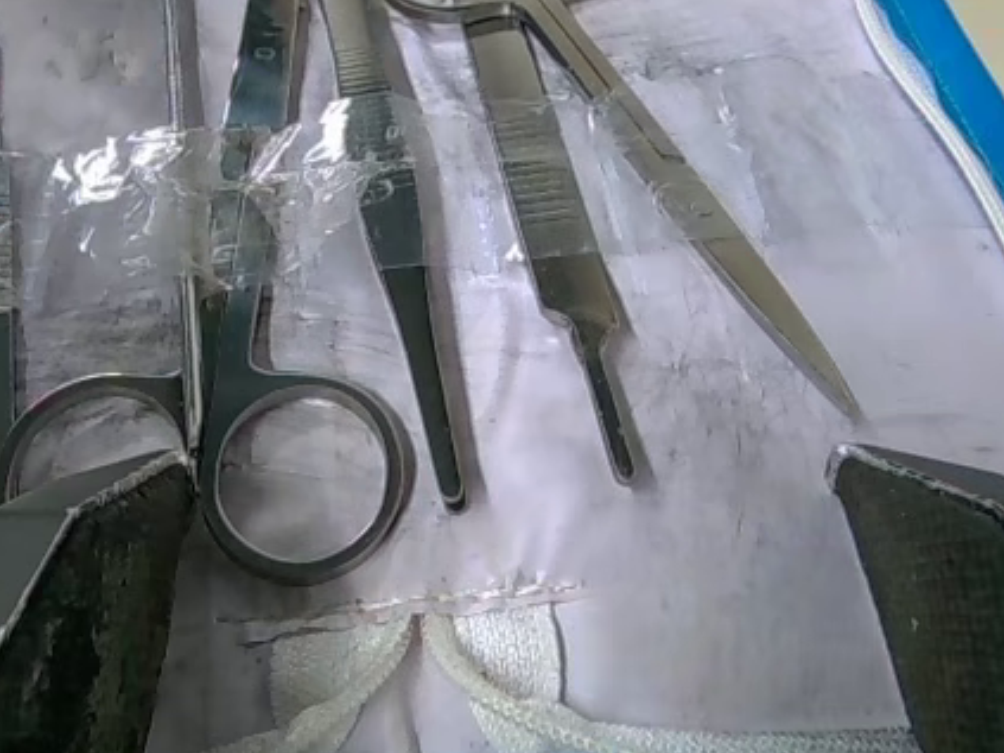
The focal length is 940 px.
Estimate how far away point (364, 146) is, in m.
0.127
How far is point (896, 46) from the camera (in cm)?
13.8
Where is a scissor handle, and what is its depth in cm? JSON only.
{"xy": [271, 390], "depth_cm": 10.7}
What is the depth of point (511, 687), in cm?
8.9
